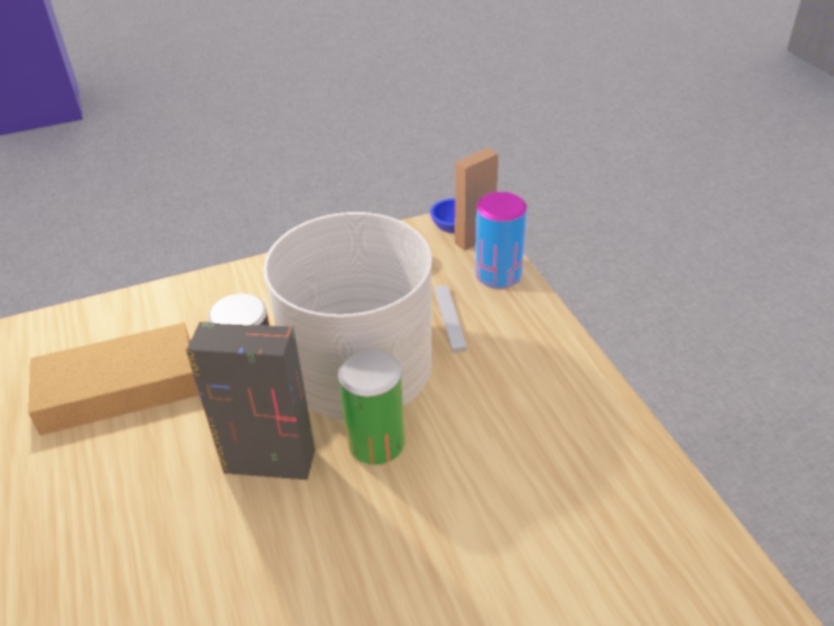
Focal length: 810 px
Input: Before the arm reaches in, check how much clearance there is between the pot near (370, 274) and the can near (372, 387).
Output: About 0.2 inches
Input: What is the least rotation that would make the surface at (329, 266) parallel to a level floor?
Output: About 89 deg
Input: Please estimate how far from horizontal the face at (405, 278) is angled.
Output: About 89 deg
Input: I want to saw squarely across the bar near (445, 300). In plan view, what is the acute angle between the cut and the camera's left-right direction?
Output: About 8 deg
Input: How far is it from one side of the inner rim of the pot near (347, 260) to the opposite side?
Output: About 7.2 inches
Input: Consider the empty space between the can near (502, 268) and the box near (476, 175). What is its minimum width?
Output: About 1.6 inches
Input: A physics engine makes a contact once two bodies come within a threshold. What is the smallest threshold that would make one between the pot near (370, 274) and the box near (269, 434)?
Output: About 1.9 inches
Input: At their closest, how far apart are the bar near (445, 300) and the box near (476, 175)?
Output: About 3.6 inches
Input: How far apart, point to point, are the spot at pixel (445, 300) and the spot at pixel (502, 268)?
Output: About 3.5 inches
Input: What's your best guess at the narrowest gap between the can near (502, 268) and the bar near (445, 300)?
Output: About 1.8 inches
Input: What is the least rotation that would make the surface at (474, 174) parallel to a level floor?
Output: About 90 deg
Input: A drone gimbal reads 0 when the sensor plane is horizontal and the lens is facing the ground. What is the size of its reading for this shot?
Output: About 48 deg
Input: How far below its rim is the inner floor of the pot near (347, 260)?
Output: About 6.4 inches
